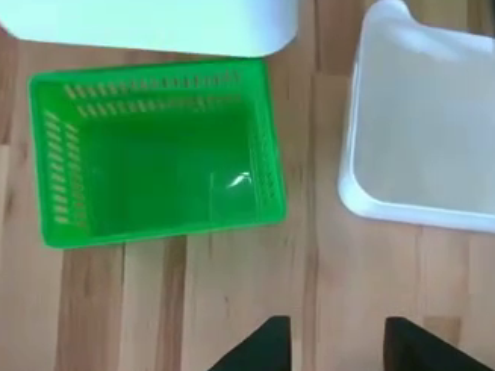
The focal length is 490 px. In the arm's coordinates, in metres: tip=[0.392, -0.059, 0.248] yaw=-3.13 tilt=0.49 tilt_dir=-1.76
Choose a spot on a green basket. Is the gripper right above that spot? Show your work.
Green basket: at (158, 165)
Spot straight below the gripper: (281, 328)
Offset right in the picture ≈ -0.093 m
Offset up in the picture ≈ 0.122 m
Picture right, in the arm's axes = (cos(yaw), sin(yaw)) = (cos(-3.13), sin(-3.13)) = (-1.000, -0.012)
Picture up, in the arm's axes = (-sin(yaw), cos(yaw)) = (0.012, -1.000)
Move = offset right × picture right + offset up × picture up = -0.093 × (-1.000, -0.012) + 0.122 × (0.012, -1.000) = (0.094, -0.121) m
Goal = tip + move = (0.392, -0.059) + (0.094, -0.121) = (0.486, -0.180) m
Distance to move = √(0.094² + (-0.121)²) = 0.153 m
Lined up (within 0.02 m)? 0.153 ≥ 0.02, so no
